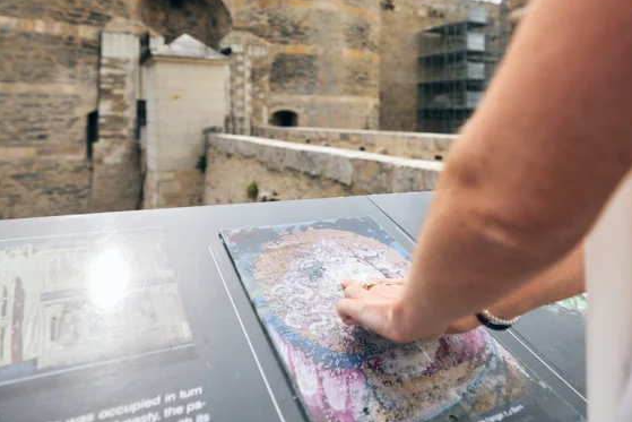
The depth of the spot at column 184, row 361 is 25.8in.
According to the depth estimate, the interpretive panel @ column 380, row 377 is 25.8in from the camera.
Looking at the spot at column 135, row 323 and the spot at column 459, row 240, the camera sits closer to the spot at column 459, row 240.
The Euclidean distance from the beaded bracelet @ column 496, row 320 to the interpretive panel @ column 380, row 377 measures 6.2in.
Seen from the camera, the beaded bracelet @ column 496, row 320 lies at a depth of 26.0in.
